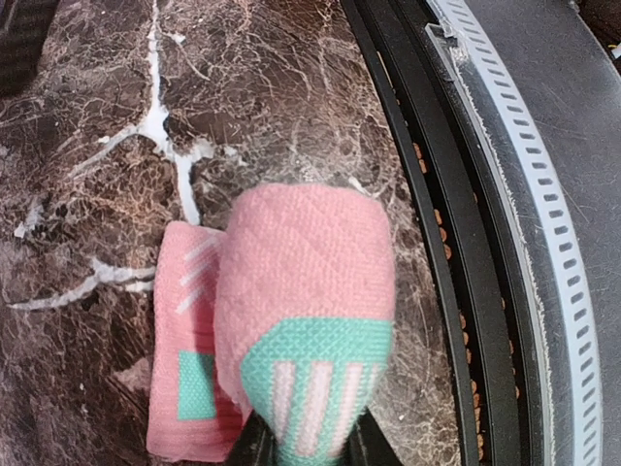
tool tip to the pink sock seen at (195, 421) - 39 millimeters
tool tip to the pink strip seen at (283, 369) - 31 millimeters
